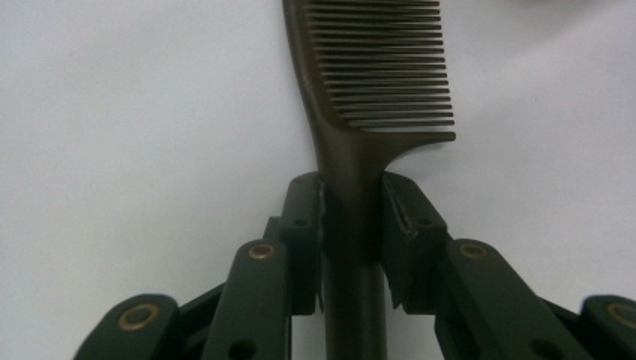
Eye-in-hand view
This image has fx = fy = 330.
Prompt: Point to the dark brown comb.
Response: 359,113

